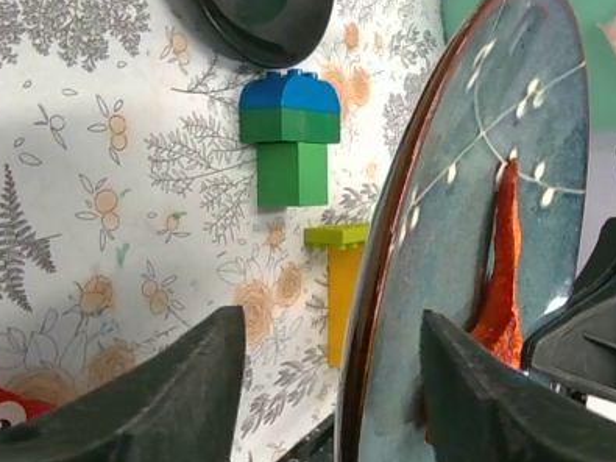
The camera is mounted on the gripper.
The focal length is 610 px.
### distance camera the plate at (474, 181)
199 millimeters

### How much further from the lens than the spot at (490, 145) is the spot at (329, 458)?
268 millimeters

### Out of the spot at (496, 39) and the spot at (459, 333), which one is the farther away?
the spot at (496, 39)

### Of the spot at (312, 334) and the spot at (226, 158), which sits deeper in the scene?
the spot at (312, 334)

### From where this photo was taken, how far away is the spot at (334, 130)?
392 millimeters

